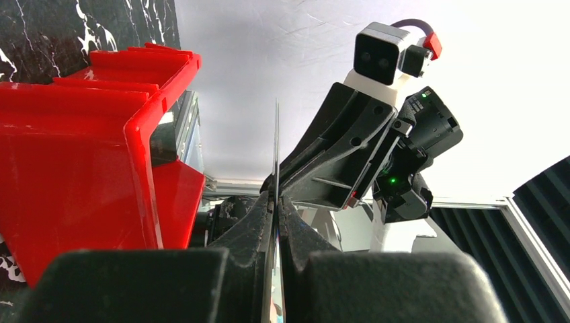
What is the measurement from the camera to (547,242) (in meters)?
1.941

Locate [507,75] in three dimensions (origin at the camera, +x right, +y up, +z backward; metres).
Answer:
(0.432, 0.169, -0.542)

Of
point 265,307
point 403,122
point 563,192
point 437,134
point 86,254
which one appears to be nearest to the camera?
point 86,254

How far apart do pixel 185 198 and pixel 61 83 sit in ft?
0.428

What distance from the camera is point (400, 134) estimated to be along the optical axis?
0.811 ft

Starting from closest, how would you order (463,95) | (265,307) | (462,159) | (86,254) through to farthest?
(86,254), (265,307), (463,95), (462,159)

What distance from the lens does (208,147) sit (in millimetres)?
696

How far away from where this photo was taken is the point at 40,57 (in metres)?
0.162

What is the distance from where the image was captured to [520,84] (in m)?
0.558

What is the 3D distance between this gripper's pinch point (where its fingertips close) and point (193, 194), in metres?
0.125

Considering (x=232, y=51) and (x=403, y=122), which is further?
(x=232, y=51)

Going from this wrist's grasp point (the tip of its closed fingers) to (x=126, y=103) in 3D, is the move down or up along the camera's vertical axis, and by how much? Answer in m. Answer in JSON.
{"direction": "up", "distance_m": 0.044}

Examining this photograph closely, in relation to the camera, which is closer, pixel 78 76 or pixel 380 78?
pixel 78 76

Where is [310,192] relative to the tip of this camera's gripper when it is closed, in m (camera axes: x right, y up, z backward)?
(0.027, -0.005, -0.084)

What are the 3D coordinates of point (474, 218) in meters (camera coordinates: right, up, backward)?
(1.710, -0.473, -2.519)

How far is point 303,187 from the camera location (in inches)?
8.77

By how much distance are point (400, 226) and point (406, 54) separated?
0.239 m

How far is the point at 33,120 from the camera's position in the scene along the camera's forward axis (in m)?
0.121

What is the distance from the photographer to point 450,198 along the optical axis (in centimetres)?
85.2

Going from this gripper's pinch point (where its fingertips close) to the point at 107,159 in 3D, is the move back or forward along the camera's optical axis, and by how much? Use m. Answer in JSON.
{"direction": "back", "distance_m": 0.031}

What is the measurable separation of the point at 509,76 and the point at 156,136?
2.079ft

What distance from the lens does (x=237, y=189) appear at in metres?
0.785

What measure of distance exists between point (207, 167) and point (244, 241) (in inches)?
27.32

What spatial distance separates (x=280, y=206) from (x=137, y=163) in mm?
60

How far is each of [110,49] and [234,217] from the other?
0.824 ft

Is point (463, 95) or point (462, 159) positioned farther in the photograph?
point (462, 159)

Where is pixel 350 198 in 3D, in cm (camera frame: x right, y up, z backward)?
(6.4, -3.1, -26.4)
